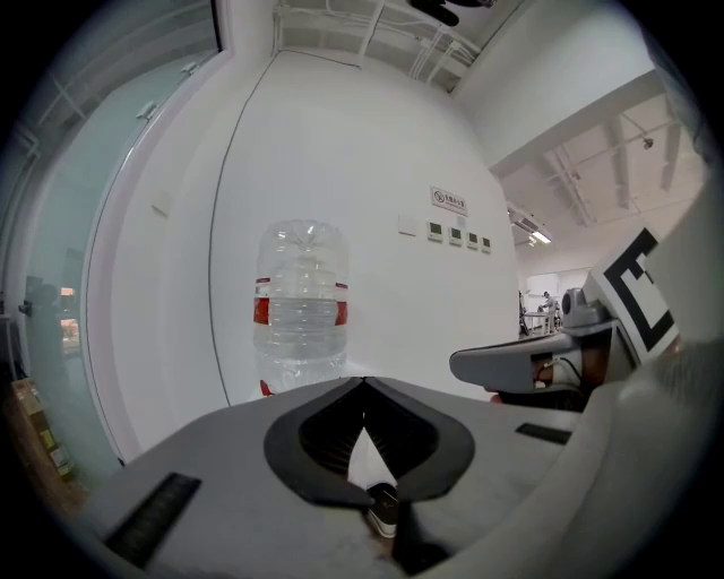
From this vantage point, how far off is the spot at pixel x=406, y=145? I need it in inches.
=> 31.1 in
Give me the depth of the spot at pixel x=221, y=184. I need it in inches.
=> 19.6 in
Depth reading at the spot at pixel x=489, y=154? I need it in inches.
=> 40.3 in
From this vantage point, how far off is the spot at pixel x=310, y=378? I need it in inches.
=> 14.4 in
dist the spot at pixel x=416, y=172 to the spot at pixel x=489, y=154? I need it in inches.
=> 38.4 in
Order the spot at pixel x=338, y=161 and the spot at pixel x=416, y=172 by distance to the camera: which is closest?
=> The spot at pixel x=338, y=161
Give me the range from the camera to the spot at pixel x=387, y=218. I need it in inches.
=> 28.0 in
